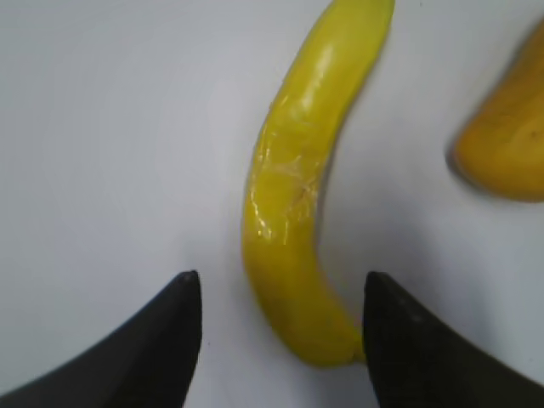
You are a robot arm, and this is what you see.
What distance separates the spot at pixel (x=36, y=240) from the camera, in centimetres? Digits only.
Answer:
20.4
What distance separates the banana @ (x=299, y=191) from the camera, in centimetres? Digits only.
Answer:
17.7
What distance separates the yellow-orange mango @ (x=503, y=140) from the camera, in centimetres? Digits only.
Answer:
17.7
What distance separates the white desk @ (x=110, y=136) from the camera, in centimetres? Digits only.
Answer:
20.3
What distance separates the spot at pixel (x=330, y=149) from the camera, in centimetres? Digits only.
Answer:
18.4
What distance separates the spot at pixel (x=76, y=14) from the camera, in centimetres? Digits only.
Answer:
20.1
